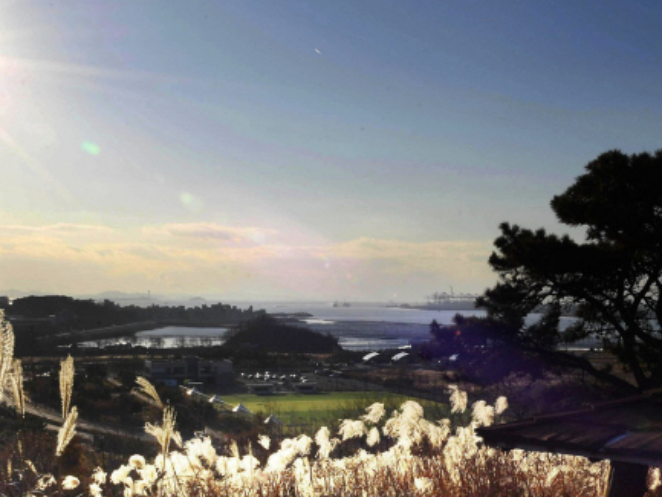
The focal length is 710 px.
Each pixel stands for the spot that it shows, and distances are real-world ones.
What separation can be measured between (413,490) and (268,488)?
140cm

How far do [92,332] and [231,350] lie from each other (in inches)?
761

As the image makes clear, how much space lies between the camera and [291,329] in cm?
4833

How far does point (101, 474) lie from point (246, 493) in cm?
152

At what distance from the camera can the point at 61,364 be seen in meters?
4.95

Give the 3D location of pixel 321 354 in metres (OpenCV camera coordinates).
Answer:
(-0.73, 7.71, 51.44)

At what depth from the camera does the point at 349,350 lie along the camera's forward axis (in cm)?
5156

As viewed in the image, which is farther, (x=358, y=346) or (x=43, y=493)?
(x=358, y=346)

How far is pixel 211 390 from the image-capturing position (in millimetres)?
45162

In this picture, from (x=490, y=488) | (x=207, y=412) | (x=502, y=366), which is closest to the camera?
(x=490, y=488)

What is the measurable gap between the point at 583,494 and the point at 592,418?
9.06ft

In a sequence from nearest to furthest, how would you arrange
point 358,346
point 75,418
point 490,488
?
point 75,418
point 490,488
point 358,346

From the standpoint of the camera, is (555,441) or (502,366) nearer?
(555,441)

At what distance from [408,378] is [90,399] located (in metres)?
18.2

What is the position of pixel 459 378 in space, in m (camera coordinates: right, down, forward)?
(3.14, 3.23, 17.76)

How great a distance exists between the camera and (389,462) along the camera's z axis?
719cm

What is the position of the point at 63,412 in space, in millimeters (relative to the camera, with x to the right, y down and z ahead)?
(-1950, 1196, 4984)

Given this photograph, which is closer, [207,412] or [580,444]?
[580,444]

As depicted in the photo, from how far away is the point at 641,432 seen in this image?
4.39m

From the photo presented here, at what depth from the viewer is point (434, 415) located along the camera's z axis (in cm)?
2878

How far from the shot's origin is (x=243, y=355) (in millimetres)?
49482

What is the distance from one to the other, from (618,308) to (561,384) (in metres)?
2.32

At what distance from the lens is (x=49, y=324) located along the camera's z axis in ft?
71.5
